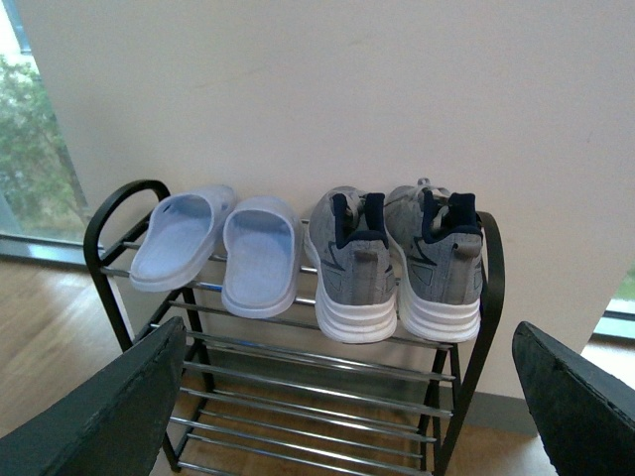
camera-to-rack located at (487, 298) distance:
346 mm
point (360, 154) observed depth:
523 mm
dist point (578, 343) to point (556, 159):
324 mm
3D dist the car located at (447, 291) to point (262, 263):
Not visible
